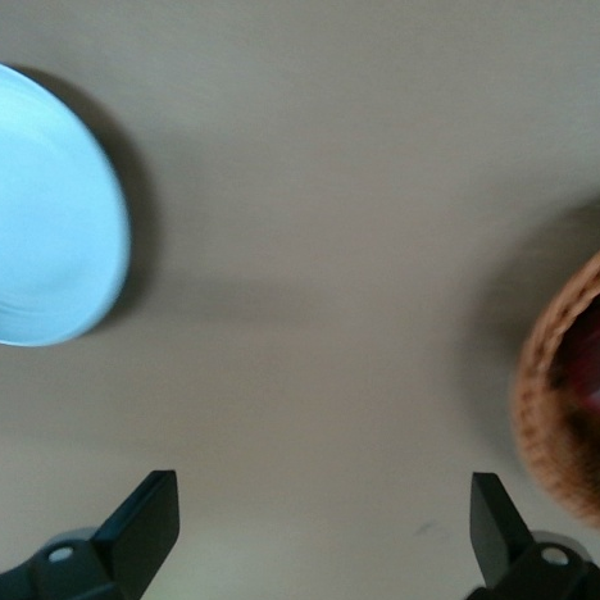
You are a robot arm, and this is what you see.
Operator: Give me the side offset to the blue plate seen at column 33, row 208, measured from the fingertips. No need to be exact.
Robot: My estimate is 22 cm to the left.
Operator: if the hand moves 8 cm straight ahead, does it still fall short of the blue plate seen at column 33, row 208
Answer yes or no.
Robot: Yes.
